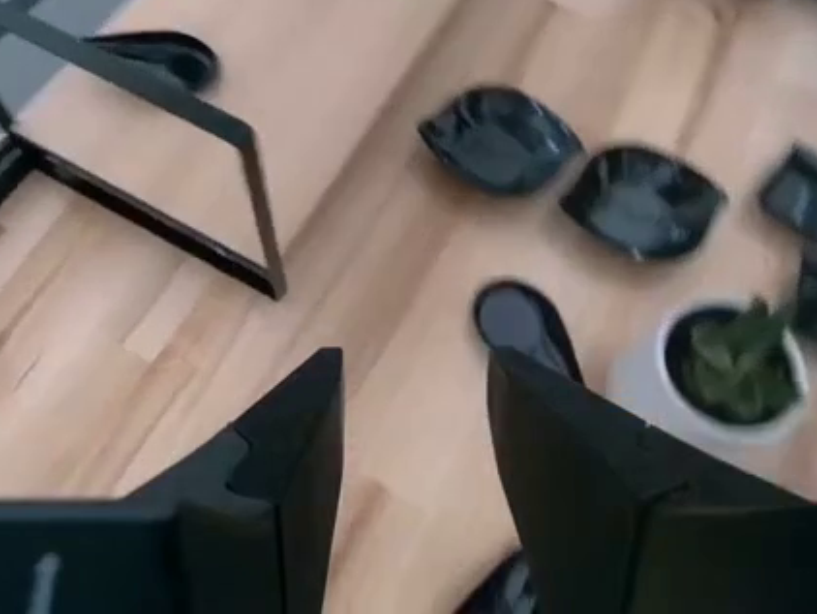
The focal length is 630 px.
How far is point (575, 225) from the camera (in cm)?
42.4
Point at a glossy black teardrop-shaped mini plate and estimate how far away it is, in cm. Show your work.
Pixel: (639, 200)
Endpoints: (584, 167), (704, 239)
Apparent span = √((704 - 584)² + (239 - 167)²) = 140 px
Actual span ≈ 8.6 cm
Depth = focal length · actual span / apparent span = 630 · 8.6 / 140 = 38.7 cm
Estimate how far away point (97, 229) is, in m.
0.416
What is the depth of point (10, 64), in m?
1.501
